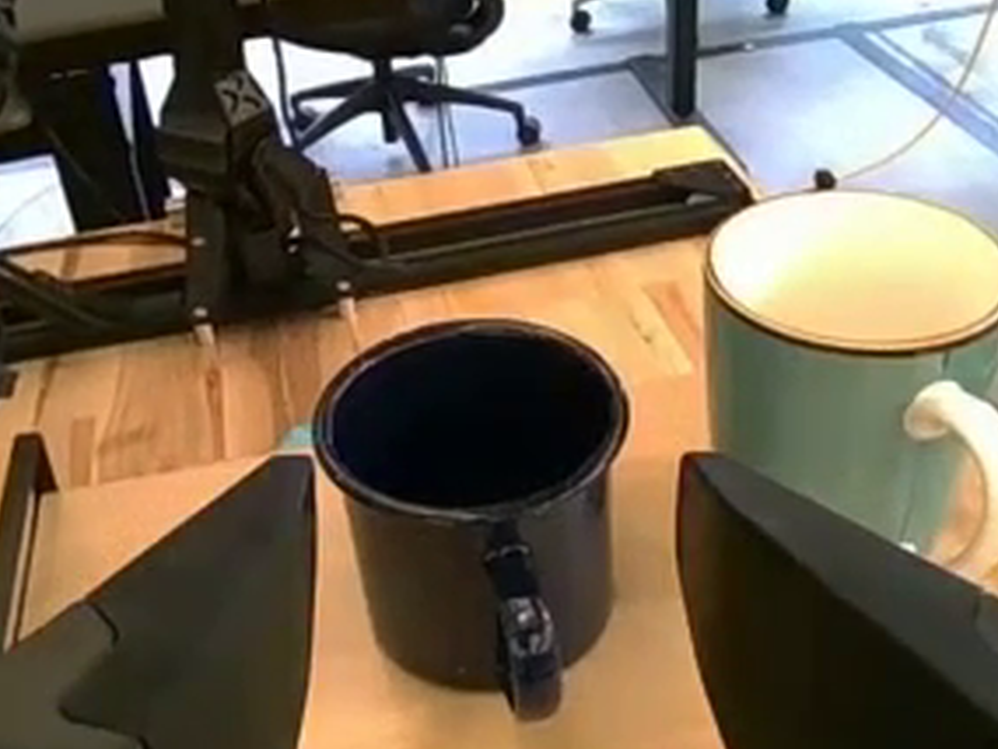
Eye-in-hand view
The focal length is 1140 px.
### Which one's nearer, the teal mug seen at column 859, row 281 or the black mug seen at column 470, row 421?
teal mug

### What is the real-world size of the black mug seen at column 470, row 421 at its longest, in mm? Just the number.
125

### the black mug seen at column 470, row 421 how wide
Use mm. Just the number.
81

